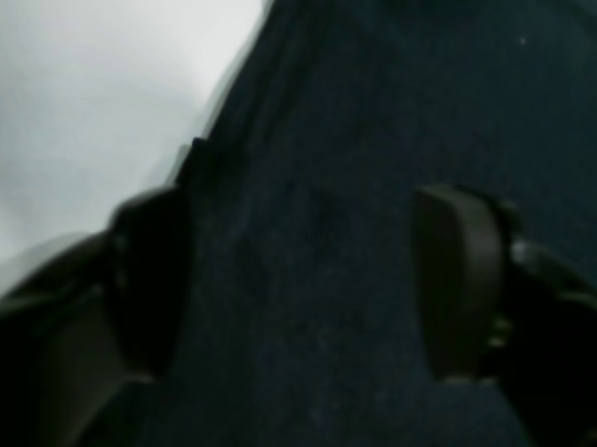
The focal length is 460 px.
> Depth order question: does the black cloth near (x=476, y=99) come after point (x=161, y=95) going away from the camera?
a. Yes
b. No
a
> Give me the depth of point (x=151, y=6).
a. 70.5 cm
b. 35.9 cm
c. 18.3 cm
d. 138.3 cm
c
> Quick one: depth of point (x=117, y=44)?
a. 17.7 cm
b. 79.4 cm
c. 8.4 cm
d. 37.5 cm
a
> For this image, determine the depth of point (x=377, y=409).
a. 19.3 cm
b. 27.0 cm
a
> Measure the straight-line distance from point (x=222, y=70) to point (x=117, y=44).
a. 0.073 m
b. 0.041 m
b
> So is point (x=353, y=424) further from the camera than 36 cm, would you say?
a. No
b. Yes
a
